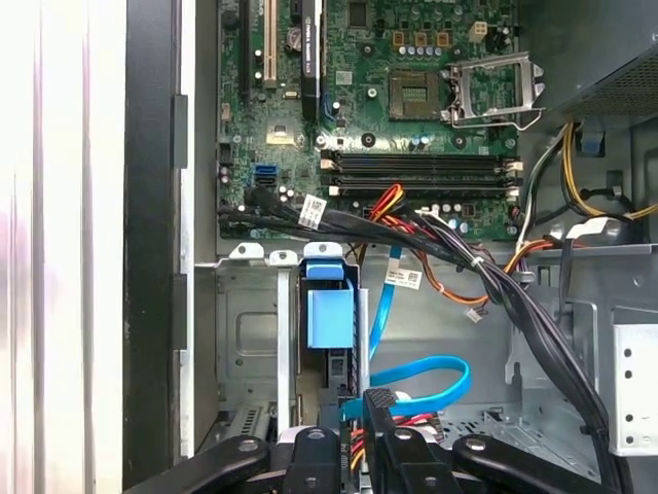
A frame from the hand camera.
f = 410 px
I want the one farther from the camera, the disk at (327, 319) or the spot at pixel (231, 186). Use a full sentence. Between the disk at (327, 319) and the spot at pixel (231, 186), the one lying at greater depth is the spot at pixel (231, 186).
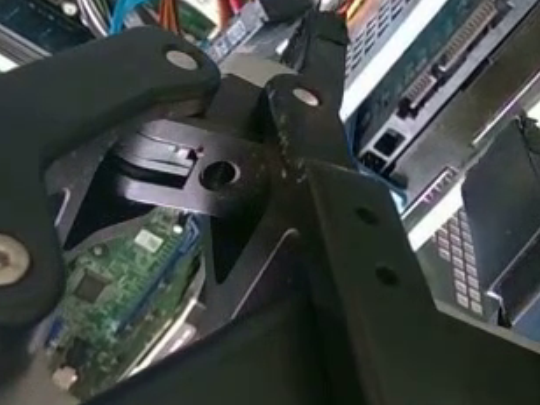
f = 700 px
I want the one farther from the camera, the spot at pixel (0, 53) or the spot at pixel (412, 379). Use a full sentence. Between the spot at pixel (0, 53) and the spot at pixel (412, 379), the one lying at greater depth is the spot at pixel (0, 53).
